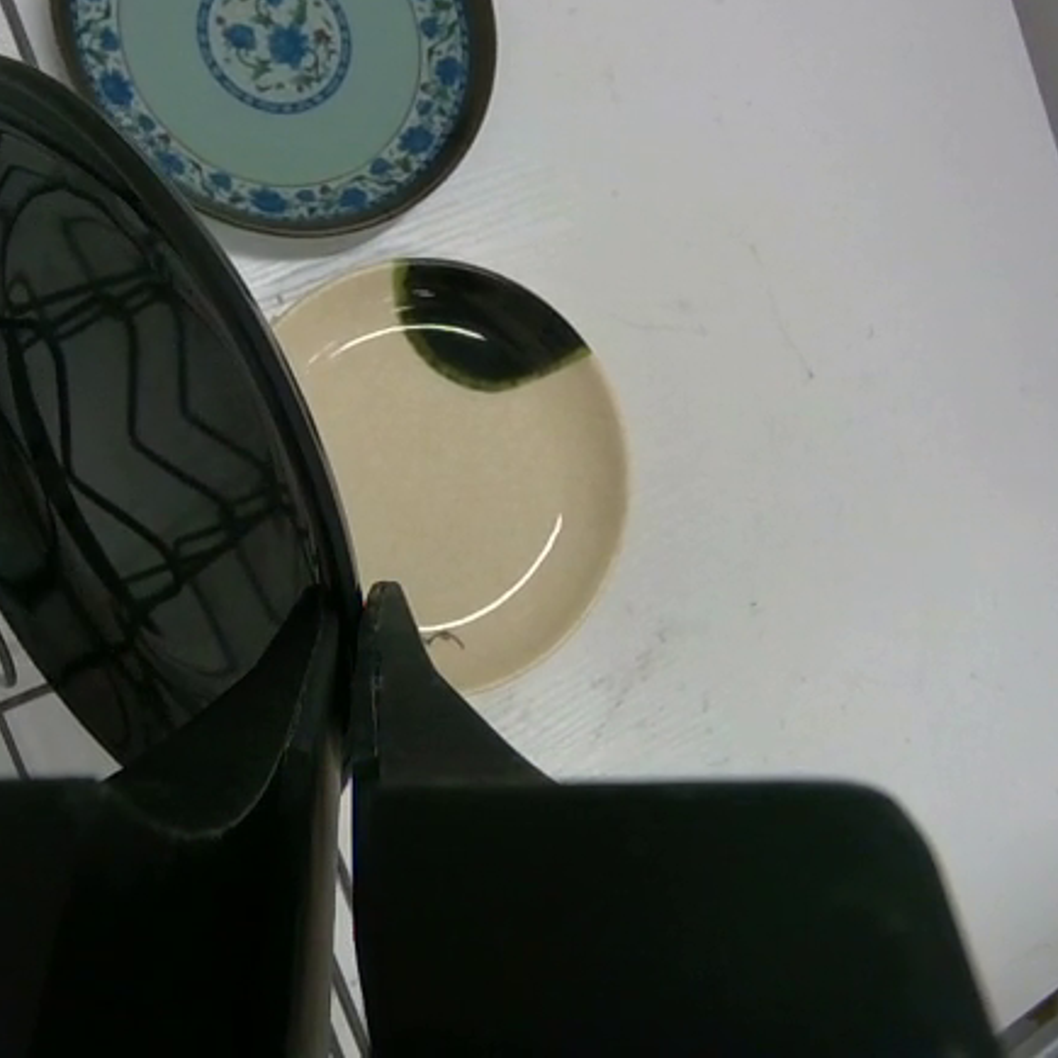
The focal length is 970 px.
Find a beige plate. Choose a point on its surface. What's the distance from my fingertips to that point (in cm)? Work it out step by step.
Where the fingertips would meet: pixel (357, 606), depth ≈ 14.9 cm
Beige plate: pixel (460, 402), depth ≈ 35.2 cm
Ahead = object depth - fingertip depth = 35.2 - 14.9 = 20.3 cm
Right of the fingertips ≈ 3.1 cm
Down from the fingertips ≈ -4.8 cm
Total distance = √(ahead² + right² + down²) = √(20.3² + 3.1² + (-4.8)²) = 21.1 cm
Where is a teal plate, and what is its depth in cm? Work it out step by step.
Pixel: (285, 47)
Opposite edges: (66, 63), (494, 63)
Size in the image = 494 - 66 = 428 px
Physical size ≈ 14.7 cm
Depth = focal length · physical size / size in the image = 970 · 14.7 / 428 = 33.3 cm
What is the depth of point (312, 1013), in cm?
7.3
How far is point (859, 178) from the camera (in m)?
0.413
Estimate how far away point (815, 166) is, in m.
0.406
